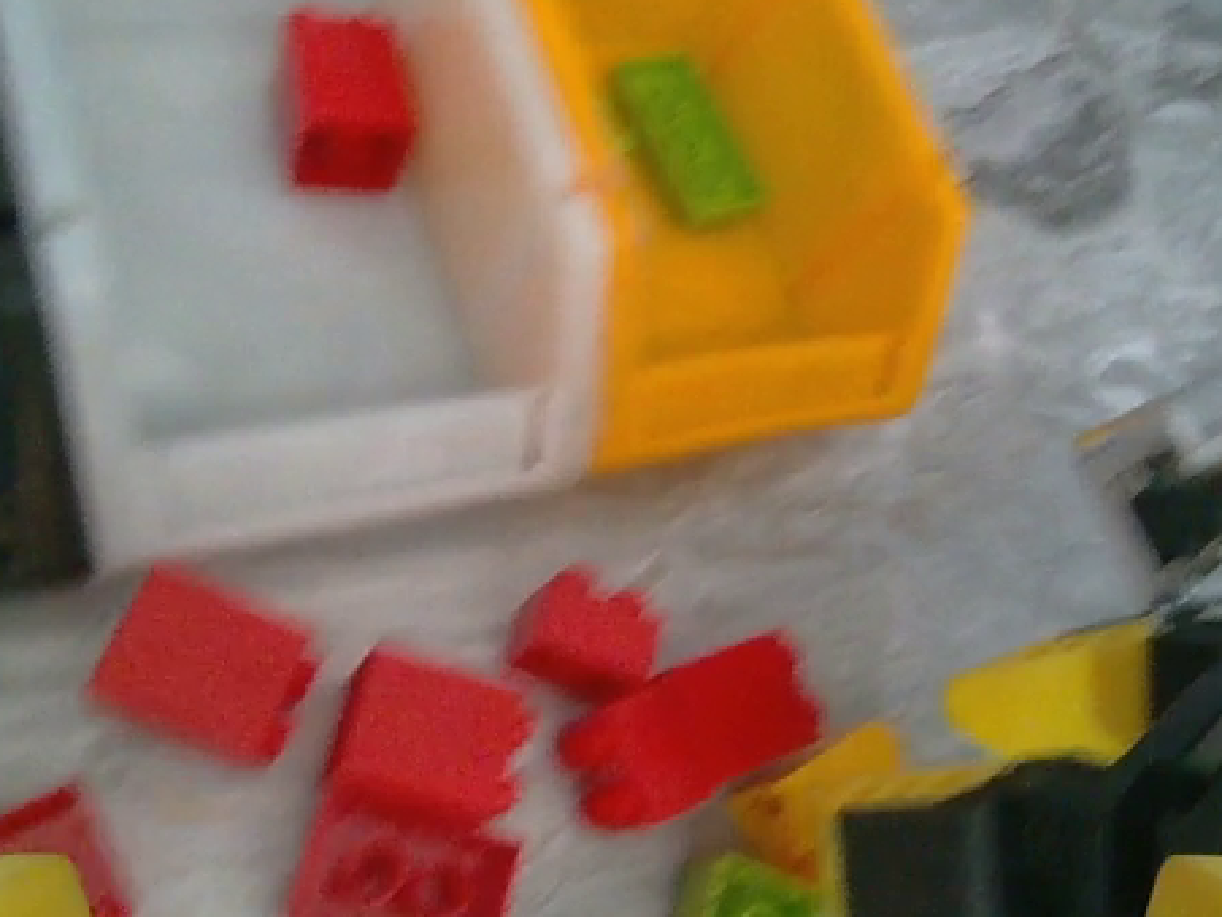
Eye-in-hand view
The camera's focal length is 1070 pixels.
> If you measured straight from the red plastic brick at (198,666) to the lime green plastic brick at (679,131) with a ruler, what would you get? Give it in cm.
That's roughly 24 centimeters.
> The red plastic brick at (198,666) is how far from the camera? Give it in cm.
It's 23 centimeters away.
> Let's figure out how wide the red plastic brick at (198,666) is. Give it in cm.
I'd put it at 4 centimeters.
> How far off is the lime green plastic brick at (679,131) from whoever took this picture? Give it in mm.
About 364 millimeters from the camera.
